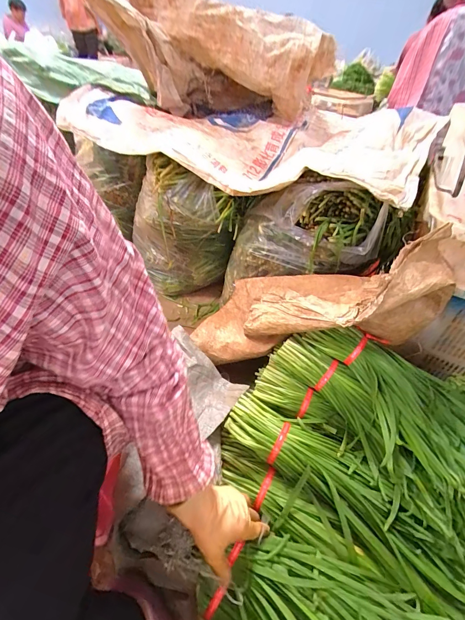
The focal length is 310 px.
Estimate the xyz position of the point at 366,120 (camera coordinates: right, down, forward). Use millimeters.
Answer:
(346, -488, 808)

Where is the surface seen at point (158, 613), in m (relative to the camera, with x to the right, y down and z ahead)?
(-0.111, 0.458, 0.472)

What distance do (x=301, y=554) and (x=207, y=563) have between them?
0.15 m

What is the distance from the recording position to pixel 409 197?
54.9 centimetres

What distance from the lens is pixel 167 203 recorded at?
2.542 feet

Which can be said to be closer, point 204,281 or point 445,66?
point 204,281

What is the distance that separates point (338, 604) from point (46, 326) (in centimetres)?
52.3

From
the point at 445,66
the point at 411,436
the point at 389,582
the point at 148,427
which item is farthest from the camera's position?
the point at 445,66

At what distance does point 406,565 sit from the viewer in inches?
17.74

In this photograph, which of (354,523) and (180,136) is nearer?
(354,523)

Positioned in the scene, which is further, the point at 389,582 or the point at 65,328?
the point at 389,582

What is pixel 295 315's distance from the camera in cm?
60.8

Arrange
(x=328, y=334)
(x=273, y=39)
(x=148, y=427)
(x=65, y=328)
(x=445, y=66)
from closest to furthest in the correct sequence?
(x=65, y=328)
(x=148, y=427)
(x=328, y=334)
(x=273, y=39)
(x=445, y=66)

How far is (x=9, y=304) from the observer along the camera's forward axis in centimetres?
16.1

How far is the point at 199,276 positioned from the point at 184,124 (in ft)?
1.37

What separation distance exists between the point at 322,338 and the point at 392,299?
0.554 feet

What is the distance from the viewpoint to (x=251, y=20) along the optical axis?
28.78 inches

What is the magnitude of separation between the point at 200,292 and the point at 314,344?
534mm

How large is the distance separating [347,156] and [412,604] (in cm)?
75.1

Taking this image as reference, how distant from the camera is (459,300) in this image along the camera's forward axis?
61.7 cm

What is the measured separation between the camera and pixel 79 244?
180mm

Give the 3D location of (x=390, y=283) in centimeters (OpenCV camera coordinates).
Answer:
(25.2, -4.2, 49.8)

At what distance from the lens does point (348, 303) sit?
55.1 cm
